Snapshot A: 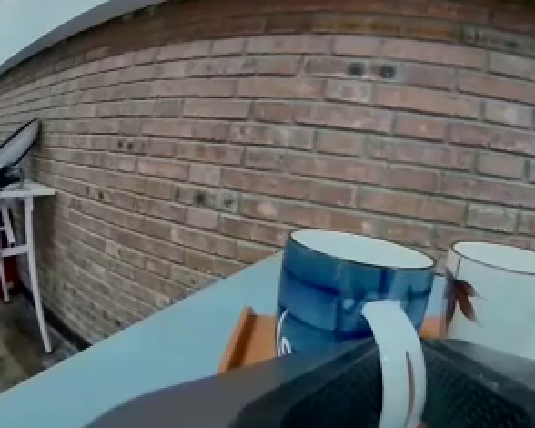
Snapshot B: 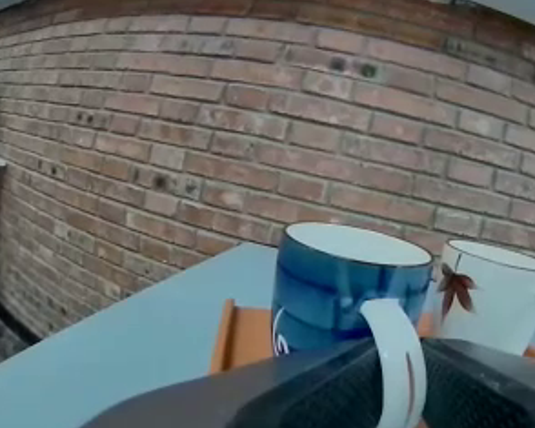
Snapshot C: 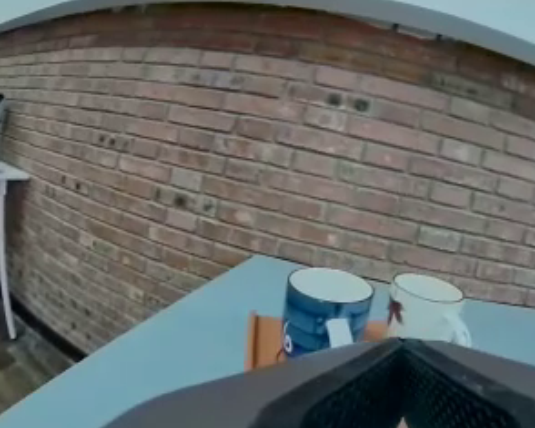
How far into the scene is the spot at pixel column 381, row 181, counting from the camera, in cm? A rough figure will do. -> 63 cm
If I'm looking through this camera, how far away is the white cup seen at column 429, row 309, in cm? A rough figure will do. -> 21 cm
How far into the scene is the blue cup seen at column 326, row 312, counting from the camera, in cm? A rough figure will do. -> 21 cm
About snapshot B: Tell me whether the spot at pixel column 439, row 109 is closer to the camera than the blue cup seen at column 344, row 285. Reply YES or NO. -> NO
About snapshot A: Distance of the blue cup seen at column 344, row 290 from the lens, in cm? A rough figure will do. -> 10 cm
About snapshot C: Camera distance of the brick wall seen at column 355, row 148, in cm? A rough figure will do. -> 65 cm
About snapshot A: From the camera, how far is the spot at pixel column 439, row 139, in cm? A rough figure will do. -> 47 cm
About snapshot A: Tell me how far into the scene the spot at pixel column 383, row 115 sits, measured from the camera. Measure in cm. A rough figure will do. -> 53 cm
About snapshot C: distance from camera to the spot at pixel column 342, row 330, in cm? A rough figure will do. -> 19 cm
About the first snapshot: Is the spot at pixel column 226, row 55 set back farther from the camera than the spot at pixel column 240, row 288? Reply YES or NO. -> YES
